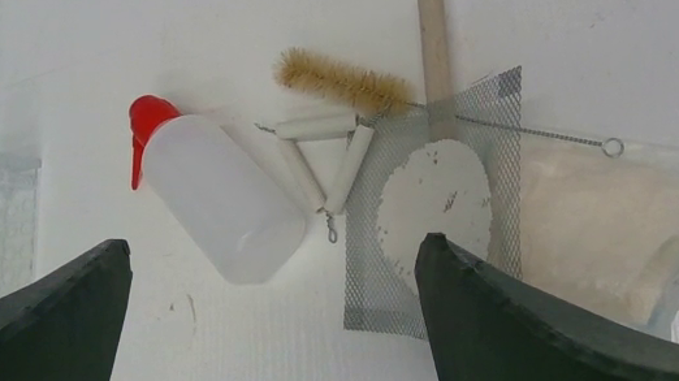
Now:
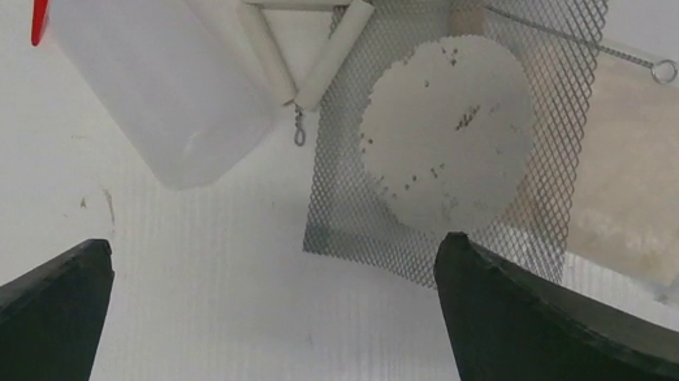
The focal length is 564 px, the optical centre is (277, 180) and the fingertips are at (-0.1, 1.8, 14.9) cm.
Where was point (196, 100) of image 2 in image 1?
[244, 212]
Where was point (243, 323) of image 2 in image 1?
out of view
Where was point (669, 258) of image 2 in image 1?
[639, 297]
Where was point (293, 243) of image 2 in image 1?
[335, 323]
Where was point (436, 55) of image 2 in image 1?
[423, 158]
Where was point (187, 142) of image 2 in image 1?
[239, 242]
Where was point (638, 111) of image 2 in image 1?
[593, 181]
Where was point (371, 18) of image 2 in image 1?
[373, 138]
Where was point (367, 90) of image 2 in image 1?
[378, 192]
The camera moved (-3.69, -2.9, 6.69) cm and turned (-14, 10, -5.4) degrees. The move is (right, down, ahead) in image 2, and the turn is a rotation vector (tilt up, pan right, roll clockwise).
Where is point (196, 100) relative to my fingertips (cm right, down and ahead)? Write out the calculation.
Same point in image 1: (244, 212)
Lens distortion: small
With the camera's turn undone = (244, 212) rotated by (14, -10, 5.4) degrees = (145, 63)
Disparity in x = 145 - 196 = -51 px
Pixels from centre = 145 - 277 = -132 px
Depth = (focal length × move right - pixels from centre × move ahead) / disparity = (564 × (-3.69) - (-132) × 6.69) / (-51) = (-2081.16 - (-883.08)) / (-51) = -1198.08 / (-51) = 23.5 cm
Right of the camera = (x - centre x) × depth / focal length = (196 - 277) × 23.5 / 564 = -3.4 cm
Down from the camera = (y - centre y) × depth / focal length = (100 - 180) × 23.5 / 564 = -3.3 cm
From the fingertips = (right, down, depth) - fingertips = (-3.4, -3.3, 23.5) - (-0.1, 1.8, 14.9) = (-3.3, -5.1, 8.6) cm
Between the fingers? no
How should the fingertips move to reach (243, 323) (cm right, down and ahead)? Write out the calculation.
Same point in image 1: out of view, so can't triangulate
Depth ≈ 27.9 cm
Right of the camera = (x - centre x) × depth / focal length = (243 - 277) × 27.9 / 564 = -1.7 cm
Down from the camera = (y - centre y) × depth / focal length = (323 - 180) × 27.9 / 564 = 7.1 cm
From the fingertips = (right, down, depth) - fingertips = (-1.7, 7.1, 27.9) - (-0.1, 1.8, 14.9) = (-1.6, 5.3, 13.0) cm
Between the fingers? no
